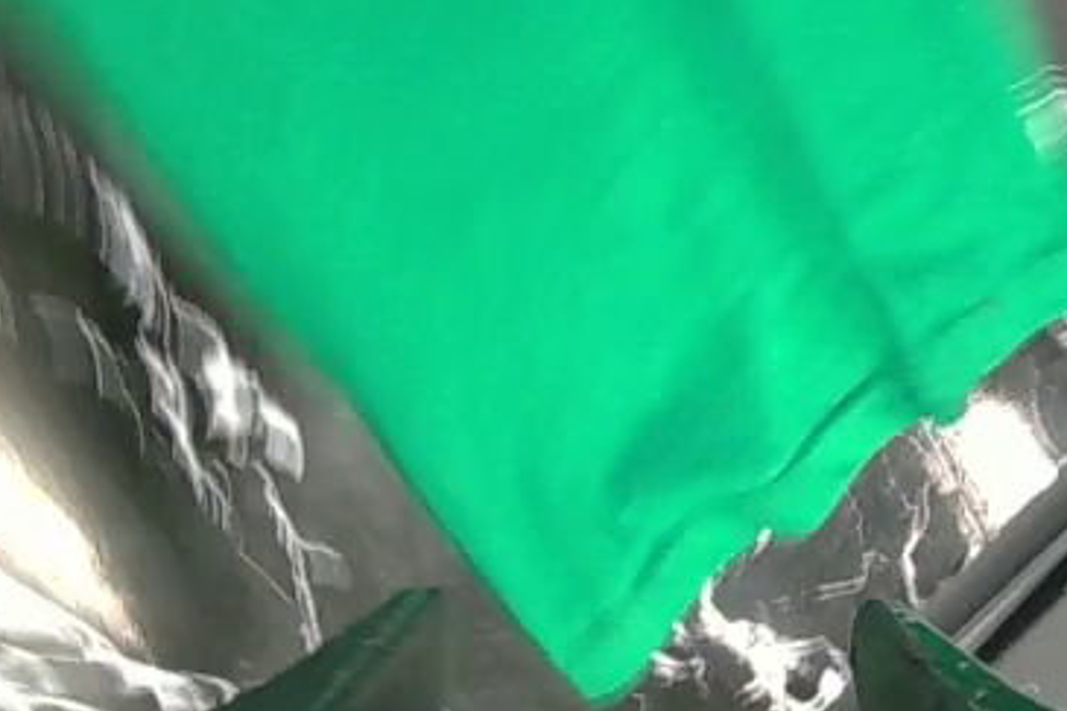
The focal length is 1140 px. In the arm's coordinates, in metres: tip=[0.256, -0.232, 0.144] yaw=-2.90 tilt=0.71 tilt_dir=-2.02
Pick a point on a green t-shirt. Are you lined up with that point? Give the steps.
Green t-shirt: at (586, 92)
Going straight down, the gripper lands at: (366, 376)
Error right in the picture: about 0.056 m
Error up in the picture: about 0.063 m
Picture right, in the arm's axes = (cos(yaw), sin(yaw)) = (cos(-2.90), sin(-2.90)) = (-0.971, -0.239)
Picture up, in the arm's axes = (-sin(yaw), cos(yaw)) = (0.239, -0.971)
Move = error right * picture right + error up * picture up = 0.056 * (-0.971, -0.239) + 0.063 * (0.239, -0.971) = (-0.039, -0.075) m
Target = tip + move = (0.256, -0.232) + (-0.039, -0.075) = (0.217, -0.307) m
Length of the move = sqrt((-0.039)^2 + (-0.075)^2) = 0.085 m
Lined up (within 0.02 m)? 0.085 >= 0.02, so no
